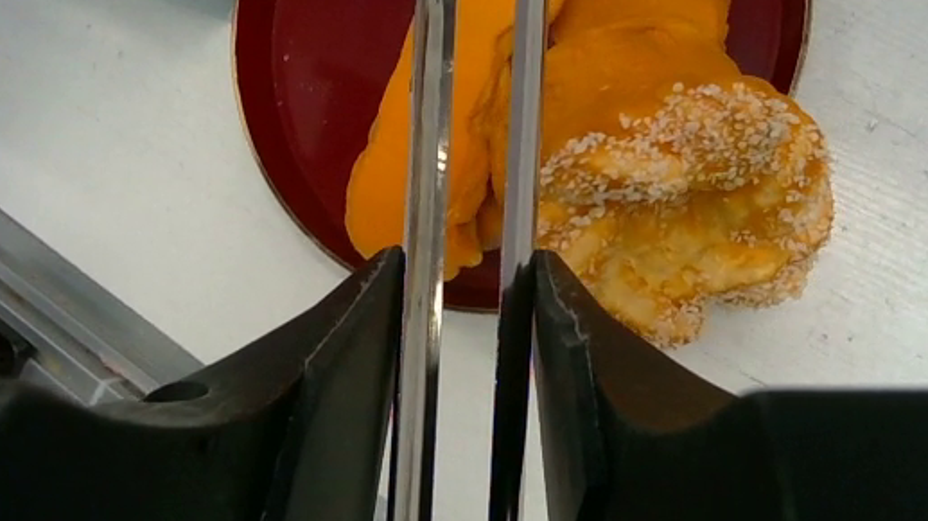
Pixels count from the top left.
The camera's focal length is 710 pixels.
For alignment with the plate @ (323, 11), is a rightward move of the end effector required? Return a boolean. False
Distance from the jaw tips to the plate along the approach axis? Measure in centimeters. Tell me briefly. Roughly 25.6 cm.
